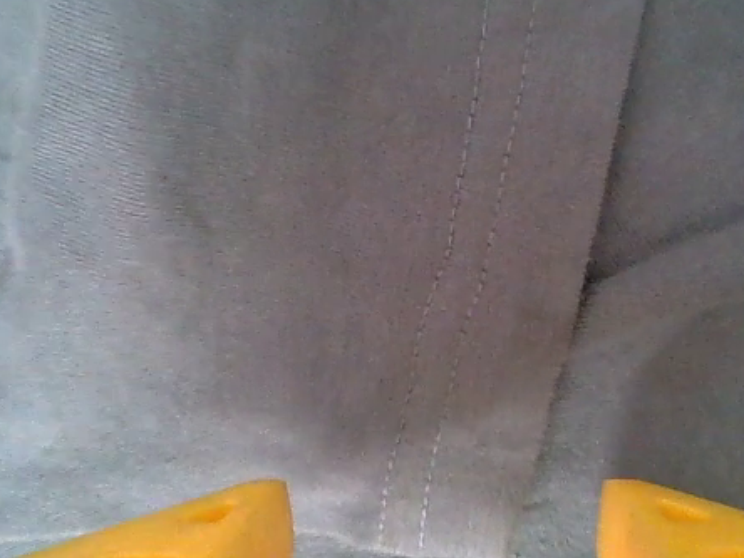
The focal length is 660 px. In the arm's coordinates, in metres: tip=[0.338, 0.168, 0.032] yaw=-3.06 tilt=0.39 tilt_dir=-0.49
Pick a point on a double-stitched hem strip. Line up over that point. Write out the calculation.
Double-stitched hem strip: at (458, 359)
Spot straight below the gripper: (485, 439)
Gap right in the image ≈ -0.005 m
Gap up in the image ≈ 0.014 m
Image right, in the arm's axes = (cos(yaw), sin(yaw)) = (cos(-3.06), sin(-3.06)) = (-0.997, -0.082)
Image up, in the arm's axes = (-sin(yaw), cos(yaw)) = (0.082, -0.997)
Move = gap right × image right + gap up × image up = -0.005 × (-0.997, -0.082) + 0.014 × (0.082, -0.997) = (0.006, -0.014) m
Goal = tip + move = (0.338, 0.168) + (0.006, -0.014) = (0.344, 0.154) m
Length of the move = √(0.006² + (-0.014)²) = 0.015 m
Lined up before moving (within 0.02 m)? 0.015 < 0.02, so yes
